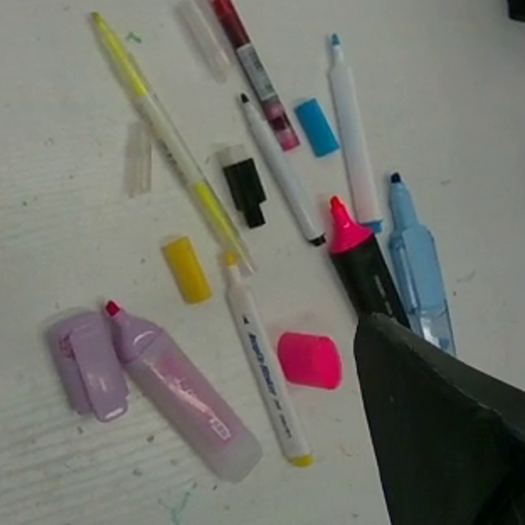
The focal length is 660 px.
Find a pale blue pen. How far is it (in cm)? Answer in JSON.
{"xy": [414, 253], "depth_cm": 36.0}
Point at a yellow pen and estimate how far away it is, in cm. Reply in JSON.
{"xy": [174, 150], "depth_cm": 31.0}
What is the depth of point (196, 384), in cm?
29.6
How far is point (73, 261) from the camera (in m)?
0.29
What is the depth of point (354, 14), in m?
0.38
